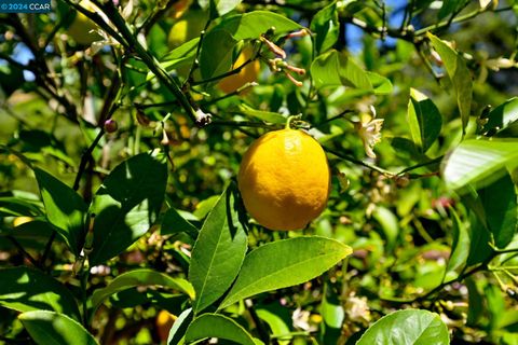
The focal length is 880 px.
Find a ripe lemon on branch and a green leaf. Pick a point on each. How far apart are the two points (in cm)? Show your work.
Ripe lemon on branch: at (285, 179), depth ≈ 60.8 cm
Green leaf: at (285, 265), depth ≈ 57.0 cm
Offset across the image ≈ 5.6 cm
Depth offset = 60.8 - 57.0 = 3.8 cm
Straight-line distance = √(offset across the image² + depth offset²) = √(5.6² + 3.8²) = 6.8 cm
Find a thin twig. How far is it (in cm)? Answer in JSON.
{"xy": [359, 162], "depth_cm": 65.0}
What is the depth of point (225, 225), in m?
0.601
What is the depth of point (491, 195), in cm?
66.0
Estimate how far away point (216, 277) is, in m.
0.585
